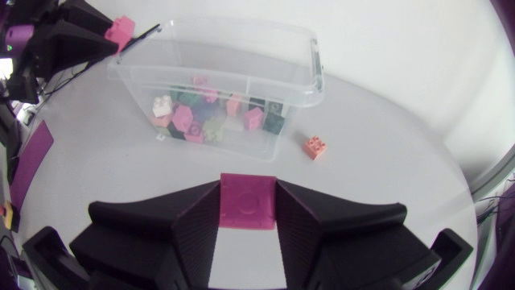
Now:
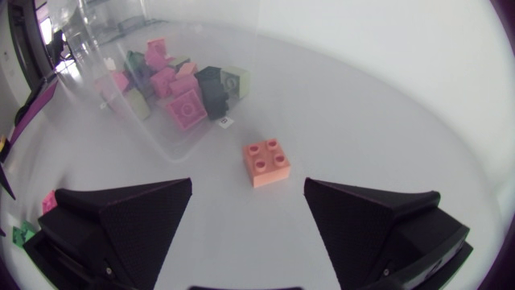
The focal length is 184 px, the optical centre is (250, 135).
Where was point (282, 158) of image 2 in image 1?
[323, 144]
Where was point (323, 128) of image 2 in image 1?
[328, 124]
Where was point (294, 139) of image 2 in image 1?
[319, 133]
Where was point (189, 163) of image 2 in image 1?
[278, 159]
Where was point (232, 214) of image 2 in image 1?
[312, 175]
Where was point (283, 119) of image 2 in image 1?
[309, 123]
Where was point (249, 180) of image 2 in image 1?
[311, 158]
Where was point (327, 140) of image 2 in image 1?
[332, 130]
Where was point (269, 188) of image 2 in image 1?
[320, 159]
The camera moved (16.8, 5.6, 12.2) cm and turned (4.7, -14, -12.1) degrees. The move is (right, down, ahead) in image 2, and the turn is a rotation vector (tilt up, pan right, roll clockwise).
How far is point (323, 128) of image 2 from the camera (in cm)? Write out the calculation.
Same point in image 1: (328, 124)
Lens distortion: too large to triangulate
Depth by eye ≈ 19.4 cm
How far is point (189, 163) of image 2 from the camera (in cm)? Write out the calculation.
Same point in image 1: (278, 159)
Lens distortion: small
Without the rotation = (278, 159) rotated by (-4.7, 14, 12.1) degrees = (319, 188)
Disparity in x = 319 - 189 = 130 px
Pixels from centre = 319 - 250 = 69 px
Depth = (focal length × move right - pixels from centre × move ahead) / disparity = (184 × 16.8 - 69 × 12.2) / 130 = (3091.2 - 841.8) / 130 = 2249.4 / 130 = 17.3 cm
